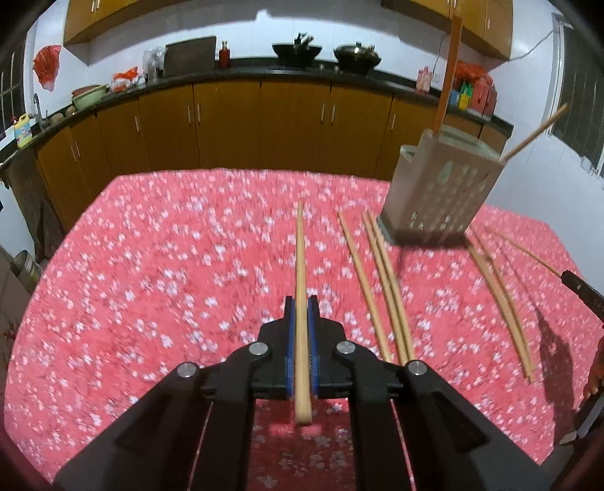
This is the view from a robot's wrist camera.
Range to the red floral cloth at (150, 265), in inches? Just the number.
8.4

For this image, determine the depth of the perforated holder at (439, 188). I need it in inches. Just the number.
8.3

What's the camera depth reading for pixel (349, 82), in inches? Just the number.
40.4

Find the distance between pixel (127, 167) and the camera. I need it in inches. Just the number.
47.4

How far is the red floral cloth at (150, 265) located from the perforated holder at (439, 188), in inches? Just the number.
12.7

